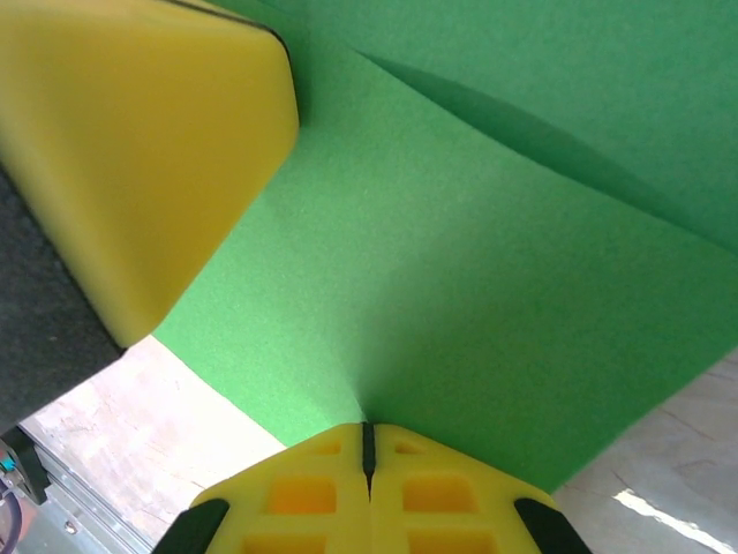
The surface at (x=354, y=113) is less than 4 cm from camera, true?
Nope.
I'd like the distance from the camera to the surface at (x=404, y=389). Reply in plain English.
Around 8.1 cm.
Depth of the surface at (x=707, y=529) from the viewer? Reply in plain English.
It's roughly 6.4 cm from the lens.
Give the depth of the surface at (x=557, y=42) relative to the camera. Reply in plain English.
4.8 cm, roughly.
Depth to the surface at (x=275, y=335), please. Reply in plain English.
Estimated at 9.6 cm.
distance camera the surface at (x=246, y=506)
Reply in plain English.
Somewhere near 6.2 cm.
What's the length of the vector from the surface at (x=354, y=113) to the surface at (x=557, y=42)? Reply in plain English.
Roughly 2.7 cm.
